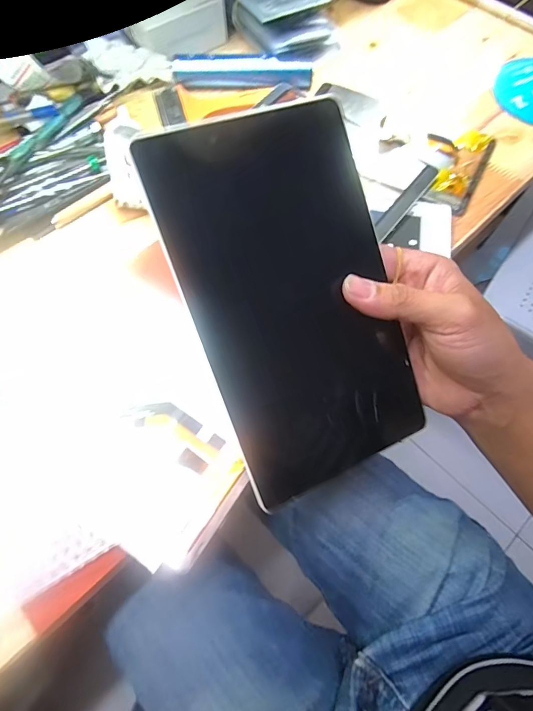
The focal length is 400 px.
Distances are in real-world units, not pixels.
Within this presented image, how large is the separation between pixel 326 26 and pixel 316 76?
52 mm

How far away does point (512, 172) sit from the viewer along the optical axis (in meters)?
0.405

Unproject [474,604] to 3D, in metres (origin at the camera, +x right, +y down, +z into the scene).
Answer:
(0.192, 0.230, 0.369)

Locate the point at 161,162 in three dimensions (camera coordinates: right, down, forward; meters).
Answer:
(-0.051, -0.093, 0.193)

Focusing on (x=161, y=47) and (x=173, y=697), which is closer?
(x=173, y=697)

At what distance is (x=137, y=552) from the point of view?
26.4cm

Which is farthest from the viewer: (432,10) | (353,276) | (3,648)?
(432,10)

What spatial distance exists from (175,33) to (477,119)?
347mm

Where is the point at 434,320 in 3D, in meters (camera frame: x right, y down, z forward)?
(0.092, -0.019, 0.219)

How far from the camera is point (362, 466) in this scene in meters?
0.431

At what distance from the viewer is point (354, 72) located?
467 mm

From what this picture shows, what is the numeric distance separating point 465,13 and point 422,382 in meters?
0.524

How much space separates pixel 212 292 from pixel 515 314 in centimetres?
62.5

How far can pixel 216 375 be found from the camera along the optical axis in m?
0.212

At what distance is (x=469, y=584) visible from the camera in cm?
37.8

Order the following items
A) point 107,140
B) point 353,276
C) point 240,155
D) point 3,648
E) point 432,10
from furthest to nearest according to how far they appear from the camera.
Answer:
point 432,10
point 107,140
point 3,648
point 353,276
point 240,155

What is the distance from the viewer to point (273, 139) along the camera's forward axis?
0.211 m

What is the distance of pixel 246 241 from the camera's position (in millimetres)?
216

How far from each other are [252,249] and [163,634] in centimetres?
33.6

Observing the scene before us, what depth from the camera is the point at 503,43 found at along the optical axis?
47.8 centimetres

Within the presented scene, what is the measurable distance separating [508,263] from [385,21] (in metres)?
0.408

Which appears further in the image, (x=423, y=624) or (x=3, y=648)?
(x=423, y=624)

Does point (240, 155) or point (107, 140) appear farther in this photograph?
point (107, 140)
